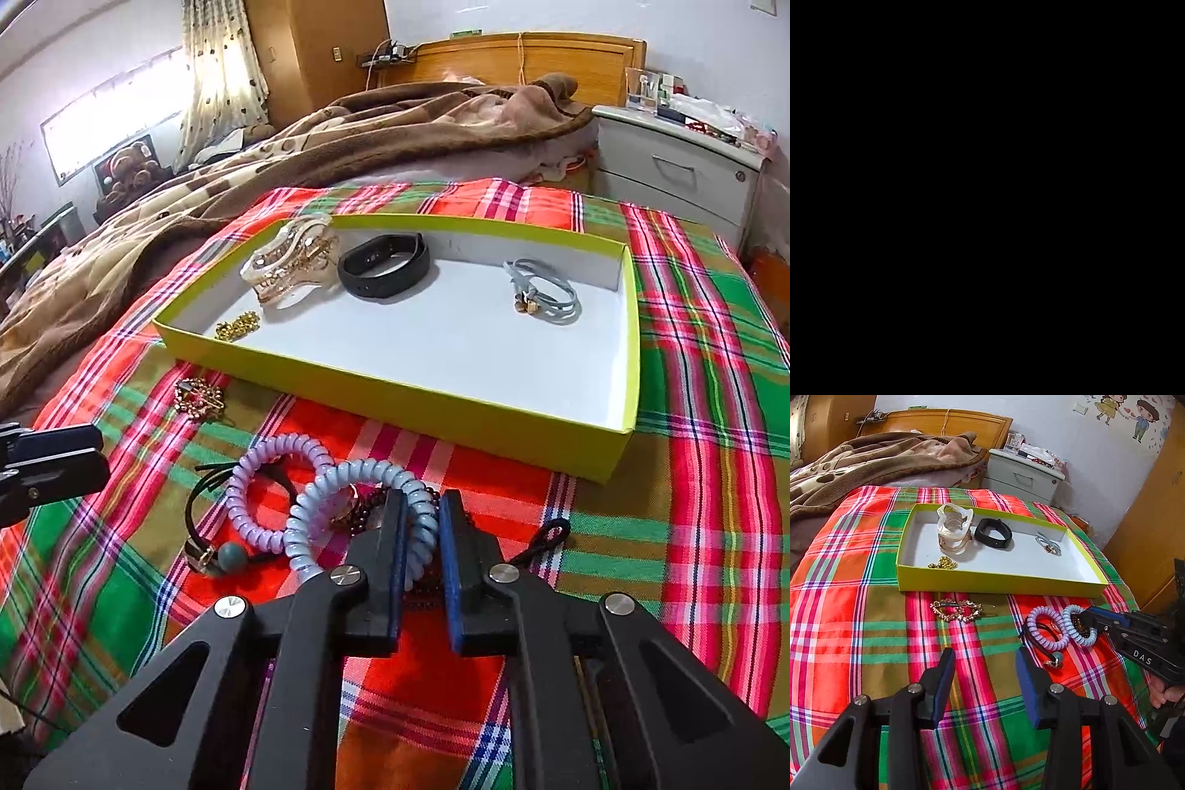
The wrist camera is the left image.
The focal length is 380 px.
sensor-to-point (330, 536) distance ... 0.135 m.
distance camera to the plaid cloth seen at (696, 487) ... 0.114 m.
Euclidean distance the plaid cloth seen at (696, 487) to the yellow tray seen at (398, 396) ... 0.130 m.
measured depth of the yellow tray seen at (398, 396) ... 0.140 m.
